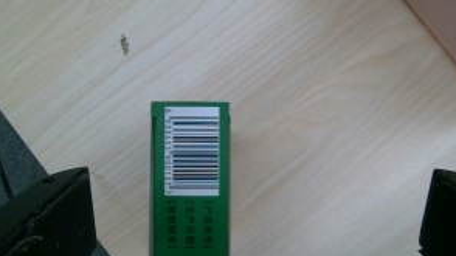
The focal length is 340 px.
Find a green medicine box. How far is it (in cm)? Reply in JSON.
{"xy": [191, 123], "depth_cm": 11.7}
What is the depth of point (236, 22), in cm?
25.7
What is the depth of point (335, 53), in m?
0.25
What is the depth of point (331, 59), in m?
0.25
